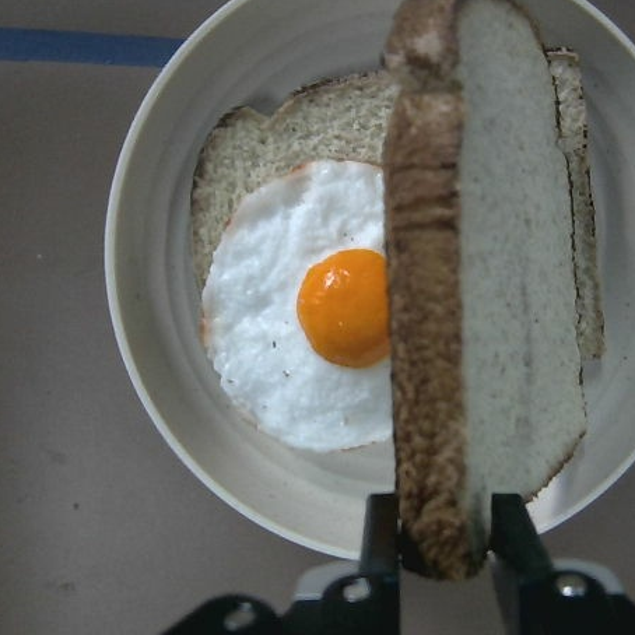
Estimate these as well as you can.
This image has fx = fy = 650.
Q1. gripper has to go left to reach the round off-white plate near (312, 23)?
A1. Yep

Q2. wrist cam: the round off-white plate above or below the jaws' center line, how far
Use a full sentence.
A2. The up/down move of the end effector in its own frame that lines it up with the round off-white plate is 139 mm up.

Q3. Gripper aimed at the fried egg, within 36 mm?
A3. Nope

